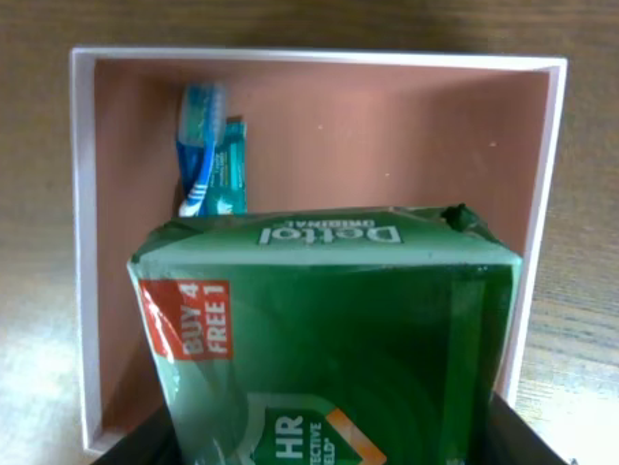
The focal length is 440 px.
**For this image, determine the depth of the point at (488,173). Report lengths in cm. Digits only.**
24.2

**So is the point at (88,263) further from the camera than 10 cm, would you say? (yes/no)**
Yes

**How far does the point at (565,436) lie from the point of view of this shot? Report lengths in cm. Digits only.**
25.7

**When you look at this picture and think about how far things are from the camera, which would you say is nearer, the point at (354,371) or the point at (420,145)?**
point at (354,371)

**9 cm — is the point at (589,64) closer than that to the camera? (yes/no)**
No

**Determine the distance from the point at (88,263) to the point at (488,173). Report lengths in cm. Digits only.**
20.9

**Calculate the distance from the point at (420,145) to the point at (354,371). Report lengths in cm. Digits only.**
20.6

